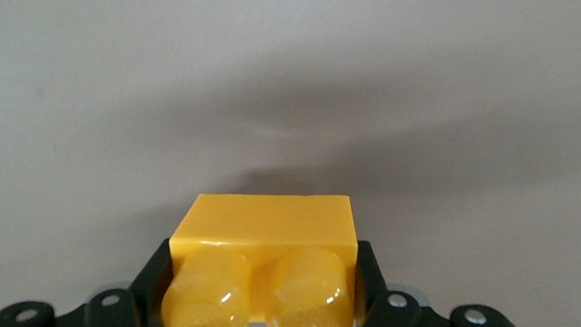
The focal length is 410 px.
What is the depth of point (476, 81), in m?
0.213
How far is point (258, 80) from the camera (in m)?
0.215
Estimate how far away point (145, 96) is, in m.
0.218
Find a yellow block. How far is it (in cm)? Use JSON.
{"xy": [264, 231], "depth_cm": 13.4}
